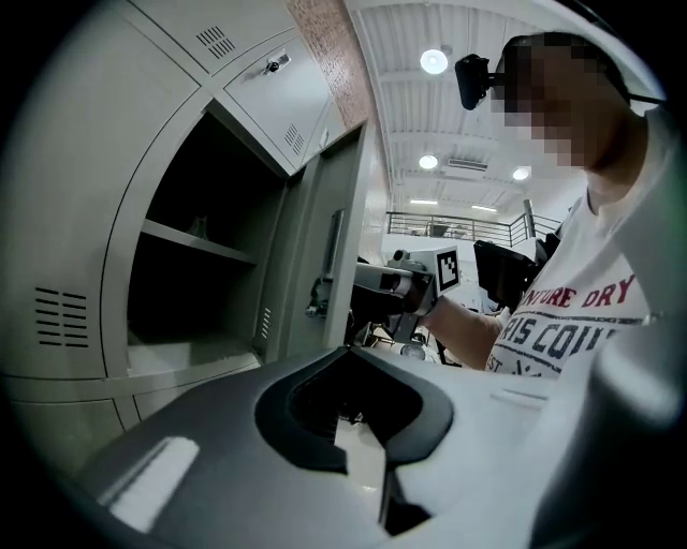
> Which object, pixel (469,205) or pixel (381,339), has more distance to the camera?
pixel (469,205)
> Depth estimate for pixel (412,280), please. Round it.
0.2 meters
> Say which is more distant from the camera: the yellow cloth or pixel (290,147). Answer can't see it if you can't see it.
can't see it
> Locate the shelf with one point. Answer can't see it if you can't see it.
(198,243)
